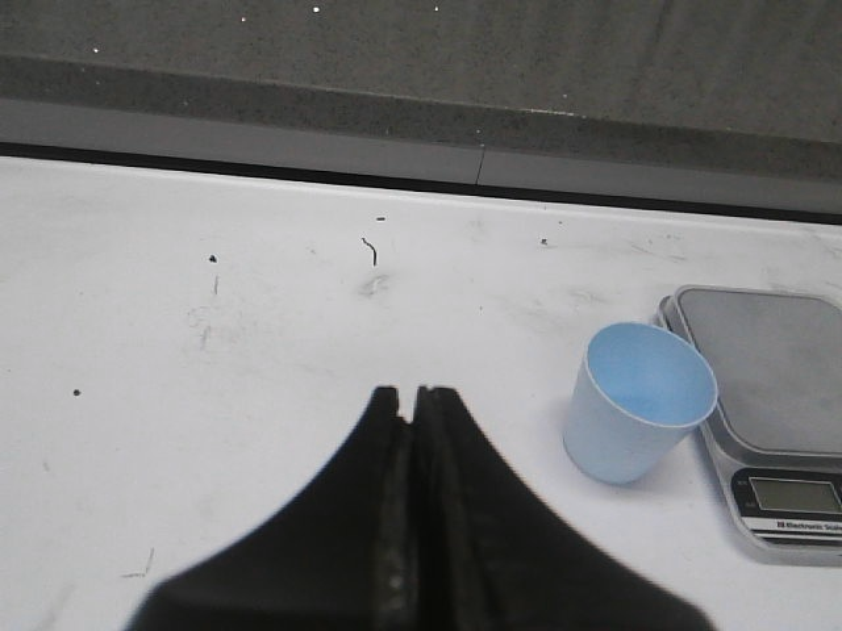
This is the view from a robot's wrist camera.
Prompt: In the real world, how long is the cup near (x=645, y=391) in inches?
Response: Around 4.0 in

Prompt: the cup near (x=645, y=391), width
Use inches.
Response: Around 2.8 in

Prompt: How far off is the cup near (x=645, y=391) from the scale near (x=770, y=345) in inches?
Response: Around 4.3 in

Prompt: depth of the cup near (x=645, y=391)
Use inches.
Response: Around 16.7 in

